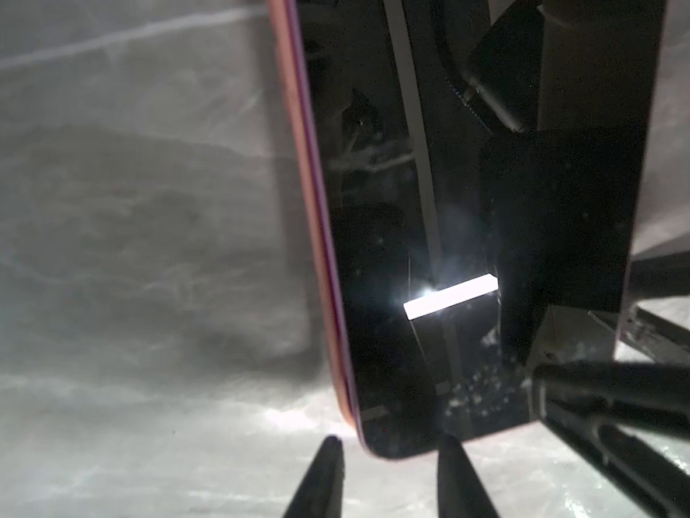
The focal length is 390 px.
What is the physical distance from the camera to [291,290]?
94 mm

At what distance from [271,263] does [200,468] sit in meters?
0.061

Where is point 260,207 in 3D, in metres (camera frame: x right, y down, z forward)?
(-0.017, -0.010, 0.084)

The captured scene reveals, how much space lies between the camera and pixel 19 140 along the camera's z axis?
0.238 ft

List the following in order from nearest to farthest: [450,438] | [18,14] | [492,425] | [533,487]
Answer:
[18,14] → [450,438] → [492,425] → [533,487]

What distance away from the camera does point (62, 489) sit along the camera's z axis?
109mm

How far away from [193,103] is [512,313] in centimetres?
8.2

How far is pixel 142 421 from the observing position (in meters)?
0.104

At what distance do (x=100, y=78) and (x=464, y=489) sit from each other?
0.094 meters

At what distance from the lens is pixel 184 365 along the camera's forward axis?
99mm

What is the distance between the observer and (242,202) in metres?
0.083

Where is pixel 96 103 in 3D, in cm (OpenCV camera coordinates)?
(-4.2, -2.5, 7.2)

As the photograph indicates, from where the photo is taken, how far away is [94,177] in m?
0.077

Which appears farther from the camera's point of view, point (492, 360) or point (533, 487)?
point (533, 487)

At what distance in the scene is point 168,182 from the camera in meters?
0.079

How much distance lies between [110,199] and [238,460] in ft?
0.244

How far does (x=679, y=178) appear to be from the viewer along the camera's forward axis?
0.324ft

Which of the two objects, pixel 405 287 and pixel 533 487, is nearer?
pixel 405 287

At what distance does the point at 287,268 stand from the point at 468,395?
0.194 feet

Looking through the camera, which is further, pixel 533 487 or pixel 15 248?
pixel 533 487

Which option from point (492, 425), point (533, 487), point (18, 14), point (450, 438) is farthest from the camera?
point (533, 487)

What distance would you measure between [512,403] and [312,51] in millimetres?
99

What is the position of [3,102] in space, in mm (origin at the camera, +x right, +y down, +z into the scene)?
(-55, -24, 70)
